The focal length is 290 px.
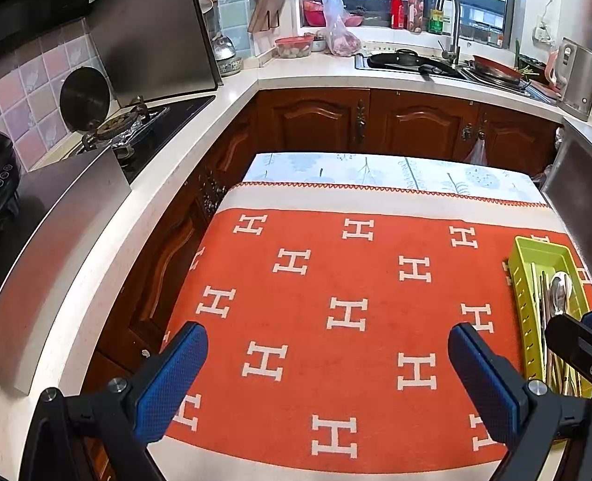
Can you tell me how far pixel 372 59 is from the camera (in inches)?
36.27

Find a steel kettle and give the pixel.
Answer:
(578, 77)

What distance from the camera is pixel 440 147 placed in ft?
2.79

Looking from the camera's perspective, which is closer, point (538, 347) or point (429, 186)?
point (538, 347)

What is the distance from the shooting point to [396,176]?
0.54 metres

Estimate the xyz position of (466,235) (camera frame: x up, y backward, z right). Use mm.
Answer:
(9, -409, 276)

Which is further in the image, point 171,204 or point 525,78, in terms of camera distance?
point 525,78

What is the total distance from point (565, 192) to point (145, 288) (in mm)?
1218

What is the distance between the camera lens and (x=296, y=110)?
85.5 centimetres

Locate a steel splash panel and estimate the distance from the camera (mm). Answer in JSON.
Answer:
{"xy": [154, 26], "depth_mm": 577}

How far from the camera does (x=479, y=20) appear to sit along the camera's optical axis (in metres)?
0.86

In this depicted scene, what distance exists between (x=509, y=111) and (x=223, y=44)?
100.7 cm

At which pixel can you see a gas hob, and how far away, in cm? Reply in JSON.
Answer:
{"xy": [140, 124], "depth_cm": 58.8}

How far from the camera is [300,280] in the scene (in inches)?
15.22

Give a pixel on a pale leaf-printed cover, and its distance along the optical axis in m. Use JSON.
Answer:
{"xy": [373, 170], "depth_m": 0.555}

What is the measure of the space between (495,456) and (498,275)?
264mm

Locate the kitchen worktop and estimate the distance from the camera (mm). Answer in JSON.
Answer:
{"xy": [107, 254], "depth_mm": 322}

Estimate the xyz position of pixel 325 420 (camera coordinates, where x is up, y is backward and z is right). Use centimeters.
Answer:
(-18.8, -25.8, 2.7)

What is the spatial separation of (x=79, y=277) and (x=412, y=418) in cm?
43.8

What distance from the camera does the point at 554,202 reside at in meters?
0.71

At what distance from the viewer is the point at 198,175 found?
556mm

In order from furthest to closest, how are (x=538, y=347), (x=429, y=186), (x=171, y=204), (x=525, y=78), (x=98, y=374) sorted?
1. (x=525, y=78)
2. (x=429, y=186)
3. (x=171, y=204)
4. (x=98, y=374)
5. (x=538, y=347)

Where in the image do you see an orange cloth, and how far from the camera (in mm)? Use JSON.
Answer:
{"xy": [350, 315], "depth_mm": 342}
